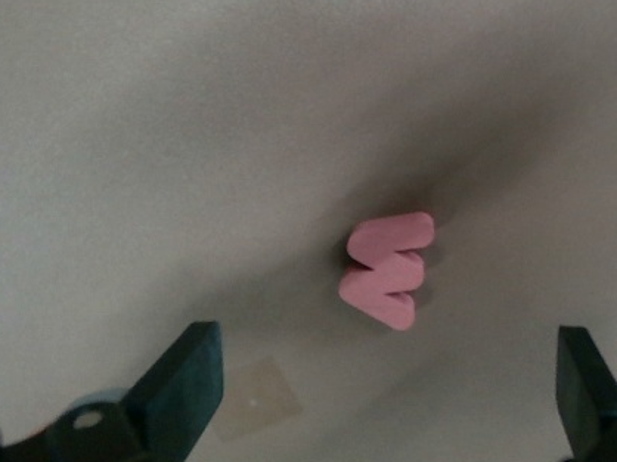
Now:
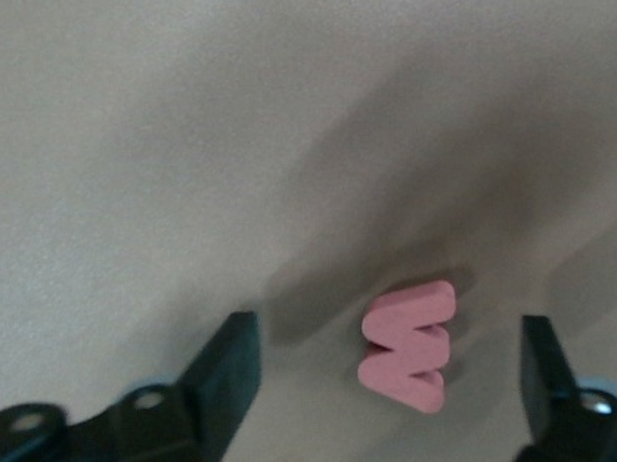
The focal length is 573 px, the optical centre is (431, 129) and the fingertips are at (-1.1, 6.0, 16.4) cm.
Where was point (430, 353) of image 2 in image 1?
[406, 275]
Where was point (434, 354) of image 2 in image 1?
[410, 277]
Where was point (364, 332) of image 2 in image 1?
[348, 250]
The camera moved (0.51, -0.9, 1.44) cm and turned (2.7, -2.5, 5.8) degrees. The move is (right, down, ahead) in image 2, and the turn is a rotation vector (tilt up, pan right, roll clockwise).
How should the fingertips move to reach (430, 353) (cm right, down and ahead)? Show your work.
Match in image 1: (406, 275)
Lens distortion: small
Corrected for the turn = (406, 275) rotated by (-2.7, 2.5, -5.8) degrees = (447, 305)
Shift in y = 305 − 353 = -48 px
Pixels from centre = 305 − 129 = 176 px
Depth = (focal length × move down − pixels from centre × move ahead) ÷ shift = (573 × (-0.9) − 176 × 1.44) ÷ (-48) = (-515.7 − 253.44) ÷ (-48) = -769.14 ÷ (-48) = 16.0 cm
Right of the camera = (x − centre x) × depth ÷ focal length = (430 − 431) × 16.0 ÷ 573 = 0.0 cm
Down from the camera = (y − centre y) × depth ÷ focal length = (353 − 129) × 16.0 ÷ 573 = 6.3 cm
Offset = (right, down, depth) − fingertips = (0.0, 6.3, 16.0) − (-1.1, 6.0, 16.4) = (1.1, 0.3, -0.4) cm
Would the fingertips close on that exact spot? yes
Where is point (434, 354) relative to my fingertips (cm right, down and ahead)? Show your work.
Match in image 1: (410, 277)
Lens distortion: small
Corrected for the turn = (410, 277) rotated by (-2.7, 2.5, -5.8) degrees = (452, 306)
Shift in y = 306 − 354 = -48 px
Pixels from centre = 306 − 129 = 177 px
Depth = (focal length × move down − pixels from centre × move ahead) ÷ shift = (573 × (-0.9) − 177 × 1.44) ÷ (-48) = (-515.7 − 254.88) ÷ (-48) = -770.58 ÷ (-48) = 16.1 cm
Right of the camera = (x − centre x) × depth ÷ focal length = (434 − 431) × 16.1 ÷ 573 = 0.1 cm
Down from the camera = (y − centre y) × depth ÷ focal length = (354 − 129) × 16.1 ÷ 573 = 6.3 cm
Offset = (right, down, depth) − fingertips = (0.1, 6.3, 16.1) − (-1.1, 6.0, 16.4) = (1.2, 0.3, -0.3) cm
Would the fingertips close on that exact spot? yes
